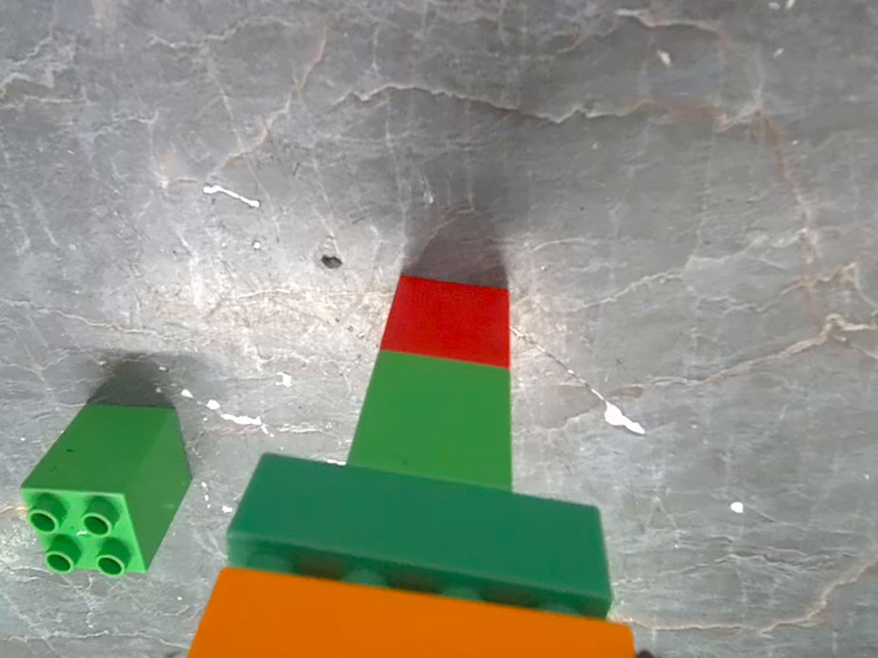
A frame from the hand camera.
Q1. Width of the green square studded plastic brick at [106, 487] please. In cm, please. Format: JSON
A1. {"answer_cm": 4.8}

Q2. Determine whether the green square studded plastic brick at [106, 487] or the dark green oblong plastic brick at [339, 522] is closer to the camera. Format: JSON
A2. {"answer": "dark green oblong plastic brick"}

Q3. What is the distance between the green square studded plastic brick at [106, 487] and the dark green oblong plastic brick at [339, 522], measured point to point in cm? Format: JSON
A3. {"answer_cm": 10.9}

